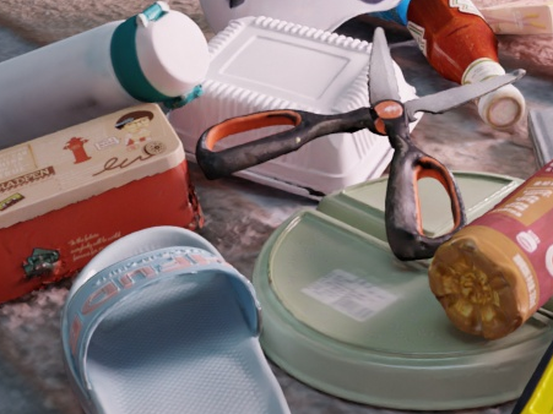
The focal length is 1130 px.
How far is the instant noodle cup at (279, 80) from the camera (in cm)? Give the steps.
Edge pixels: (178, 135), (385, 137)
Physical size ≈ 15.1 cm
Size in the image = √((385 - 178)² + (137 - 135)²) = 207 px
Depth = focal length · physical size / size in the image = 1130 · 15.1 / 207 = 82.4 cm
